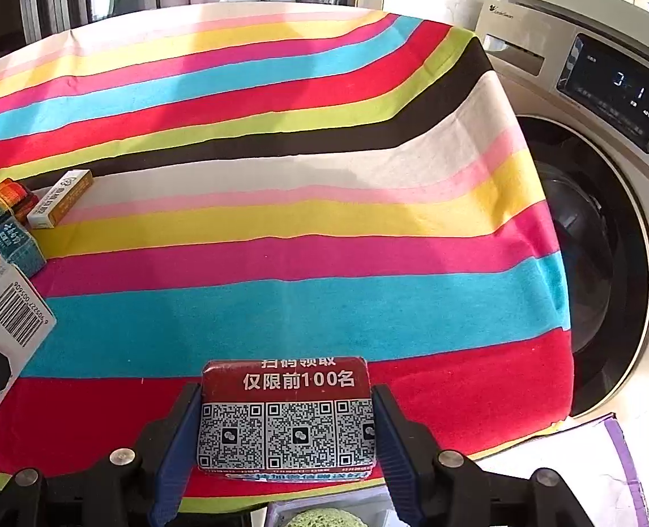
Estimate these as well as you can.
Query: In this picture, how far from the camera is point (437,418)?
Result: About 6.4 inches
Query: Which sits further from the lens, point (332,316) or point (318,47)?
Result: Point (318,47)
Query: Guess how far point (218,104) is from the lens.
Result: About 15.2 inches
